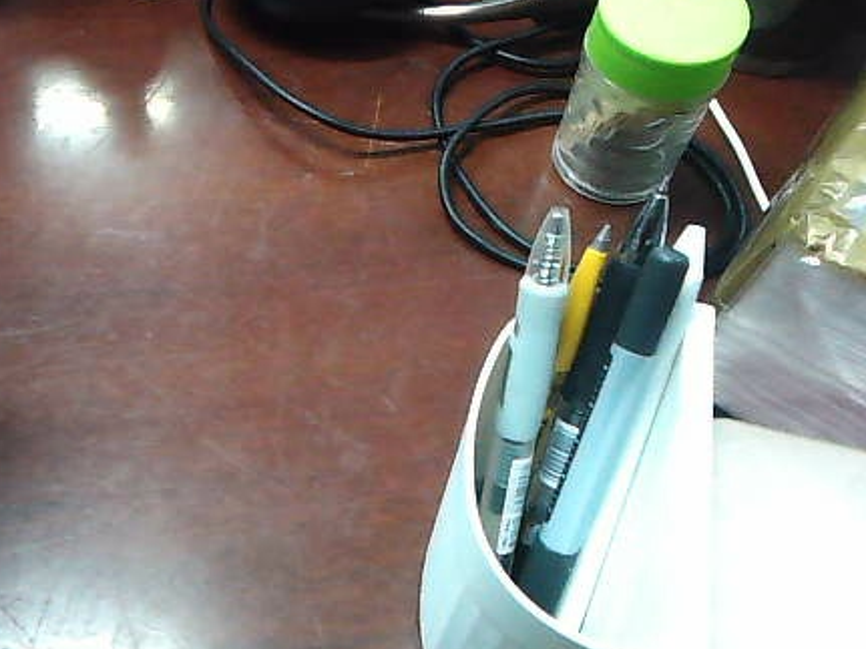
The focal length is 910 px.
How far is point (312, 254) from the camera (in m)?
0.355
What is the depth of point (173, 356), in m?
0.328
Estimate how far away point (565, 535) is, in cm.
23.8
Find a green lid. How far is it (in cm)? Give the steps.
Location: (672, 21)
Opposite edges: (597, 4), (733, 52)
Span in pixels = sqrt((733 - 597)**2 + (52 - 4)**2) = 144 px
True span ~ 4.7 cm
Depth = focal length * true span / span in pixels = 910 * 4.7 / 144 = 29.7 cm
